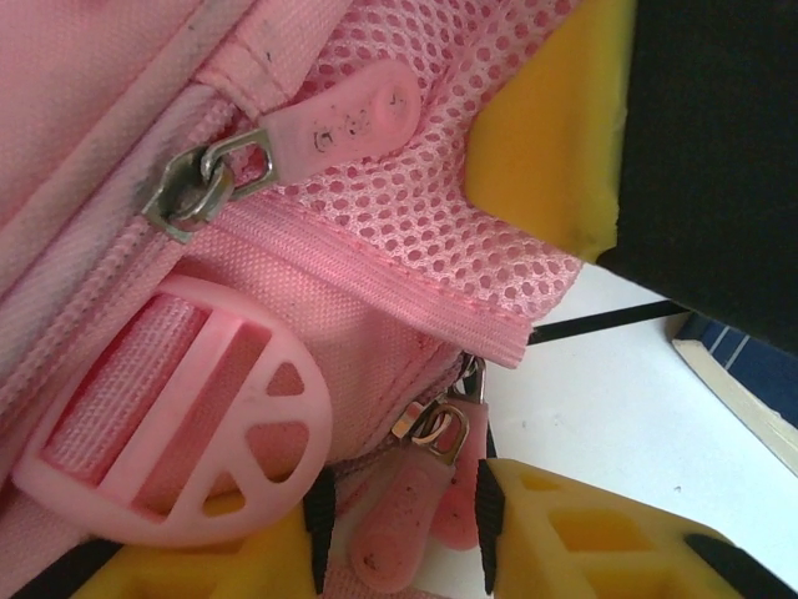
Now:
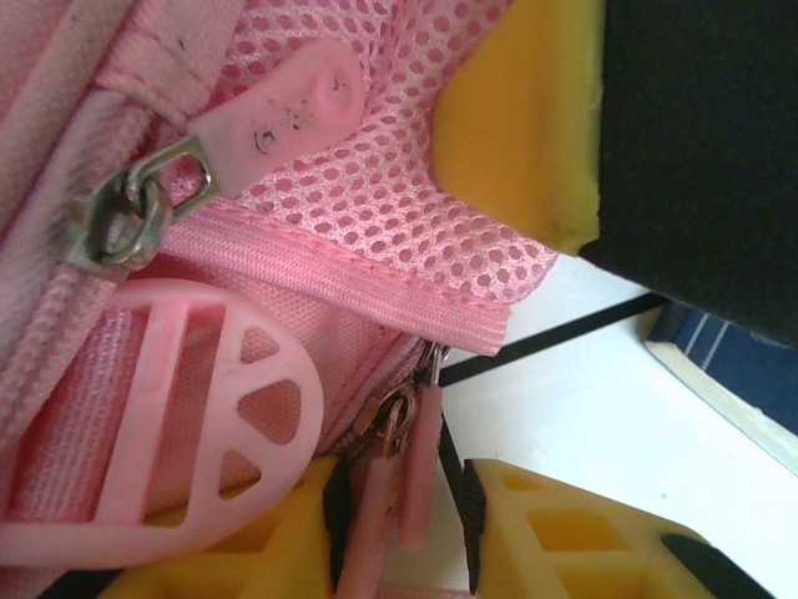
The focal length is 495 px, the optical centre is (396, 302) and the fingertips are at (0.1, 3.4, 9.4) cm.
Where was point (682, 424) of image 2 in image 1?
[702, 423]
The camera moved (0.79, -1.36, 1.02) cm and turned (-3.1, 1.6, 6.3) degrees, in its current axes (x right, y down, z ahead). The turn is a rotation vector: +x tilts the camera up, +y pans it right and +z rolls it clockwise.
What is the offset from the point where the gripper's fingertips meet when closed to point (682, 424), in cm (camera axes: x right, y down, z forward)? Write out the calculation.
Same point in image 1: (702, 423)
Lens distortion: small
Corrected for the turn = (702, 423) rotated by (3.1, -1.6, -6.3) degrees = (690, 361)
Disparity in y = 361 − 424 = -63 px
Pixels from centre = 361 − 302 = 59 px
Depth = (focal length × move down − pixels from centre × move ahead) / disparity = (495 × (-1.36) − 59 × 1.02) / (-63) = (-673.2 − 60.18) / (-63) = -733.38 / (-63) = 11.6 cm
Right of the camera = (x − centre x) × depth / focal length = (682 − 396) × 11.6 / 495 = 6.7 cm
Down from the camera = (y − centre y) × depth / focal length = (424 − 302) × 11.6 / 495 = 2.9 cm
From the fingertips = (right, down, depth) − fingertips = (6.7, 2.9, 11.6) − (0.1, 3.4, 9.4) = (6.6, -0.5, 2.2) cm
Between the fingers? no
